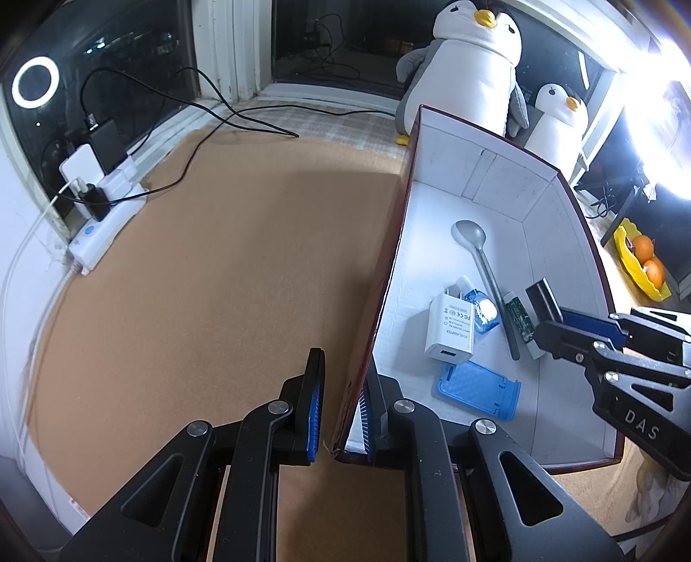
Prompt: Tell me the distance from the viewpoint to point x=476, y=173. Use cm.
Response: 26.7 cm.

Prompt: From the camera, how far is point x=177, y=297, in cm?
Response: 19.9 cm.

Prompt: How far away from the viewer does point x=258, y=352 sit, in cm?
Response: 18.5 cm.

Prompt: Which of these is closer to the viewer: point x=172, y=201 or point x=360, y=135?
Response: Point x=172, y=201.

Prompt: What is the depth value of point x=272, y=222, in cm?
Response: 24.9 cm.

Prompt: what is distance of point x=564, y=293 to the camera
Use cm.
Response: 18.5 cm.

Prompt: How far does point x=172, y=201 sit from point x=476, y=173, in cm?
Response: 36.3 cm.

